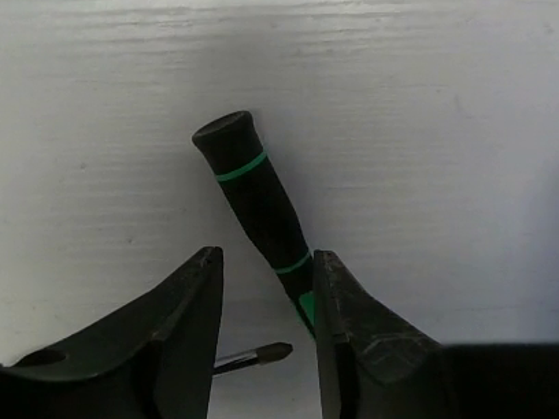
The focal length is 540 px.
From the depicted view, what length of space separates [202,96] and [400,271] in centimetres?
8.7

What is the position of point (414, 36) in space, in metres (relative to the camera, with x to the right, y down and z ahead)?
(0.039, -0.051, 0.156)

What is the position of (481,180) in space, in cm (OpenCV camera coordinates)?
(6.5, -0.9, 17.2)

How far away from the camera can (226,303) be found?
0.182 meters

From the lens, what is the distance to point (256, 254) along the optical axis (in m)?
0.176

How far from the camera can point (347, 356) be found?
77 mm

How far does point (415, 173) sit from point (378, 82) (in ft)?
0.102

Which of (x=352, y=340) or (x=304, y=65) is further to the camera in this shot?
(x=304, y=65)

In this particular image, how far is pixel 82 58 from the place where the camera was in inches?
6.04

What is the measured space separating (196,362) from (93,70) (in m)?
0.095

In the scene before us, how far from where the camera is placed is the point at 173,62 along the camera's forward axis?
155 millimetres

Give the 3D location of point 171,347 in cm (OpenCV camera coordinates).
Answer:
(-1.7, 2.1, 8.4)

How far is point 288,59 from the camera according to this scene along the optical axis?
0.512 ft

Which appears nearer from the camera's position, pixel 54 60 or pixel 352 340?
pixel 352 340

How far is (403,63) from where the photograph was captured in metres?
0.158

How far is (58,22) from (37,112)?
0.027 m

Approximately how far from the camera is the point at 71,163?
0.536 ft

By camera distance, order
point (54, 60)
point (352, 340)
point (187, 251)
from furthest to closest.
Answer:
point (187, 251) → point (54, 60) → point (352, 340)

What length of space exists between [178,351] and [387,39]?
110 mm

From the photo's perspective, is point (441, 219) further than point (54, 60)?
Yes

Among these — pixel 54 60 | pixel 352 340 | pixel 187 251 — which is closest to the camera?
pixel 352 340

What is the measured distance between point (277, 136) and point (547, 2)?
88 millimetres

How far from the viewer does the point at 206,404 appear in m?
0.114
